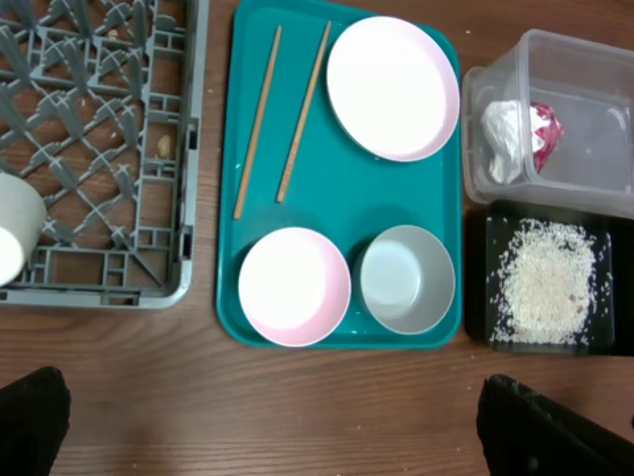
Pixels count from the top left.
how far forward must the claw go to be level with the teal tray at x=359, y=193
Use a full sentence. Moving straight along its axis, the tool tip reaches the level of the teal tray after 421 millimetres.
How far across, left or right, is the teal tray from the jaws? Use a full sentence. The lateral offset of the teal tray from the gripper fingertips is 102 millimetres to the right.
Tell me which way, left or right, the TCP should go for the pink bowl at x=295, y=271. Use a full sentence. Measured against the claw, the pink bowl at x=295, y=271 lies right.
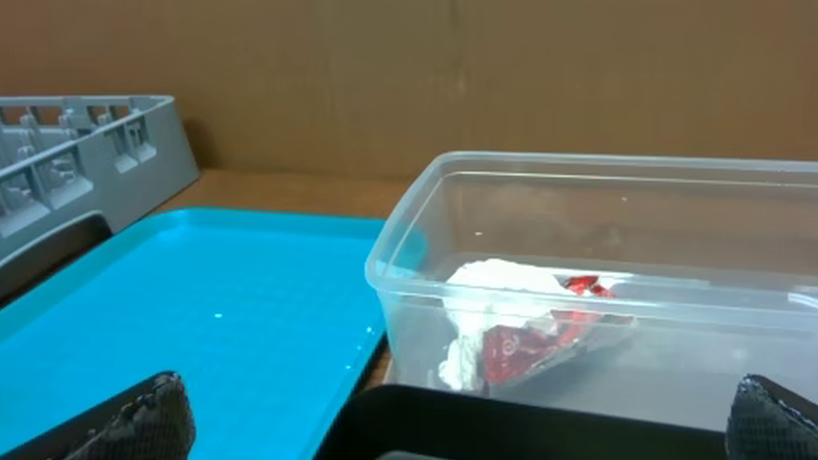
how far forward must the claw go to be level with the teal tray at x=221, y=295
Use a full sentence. Moving straight along its axis, the tool tip reaches the level of the teal tray after 309 millimetres.
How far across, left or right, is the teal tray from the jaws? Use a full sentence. The lateral offset of the teal tray from the gripper fingertips is 194 millimetres to the left.
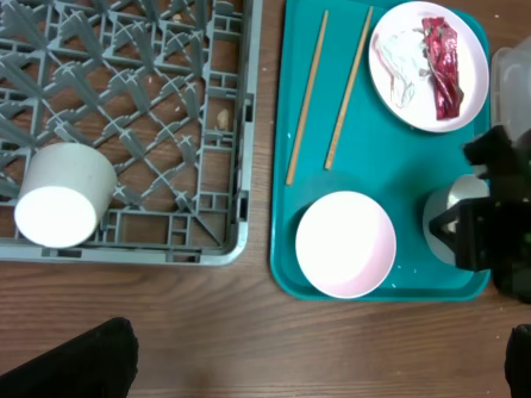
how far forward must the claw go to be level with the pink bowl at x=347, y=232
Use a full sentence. Moving straight along its axis, the tool tip reaches the level of the pink bowl after 330 millimetres.
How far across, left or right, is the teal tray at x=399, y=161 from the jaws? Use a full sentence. The lateral offset of the teal tray from the gripper fingertips is 102 millimetres to the right.
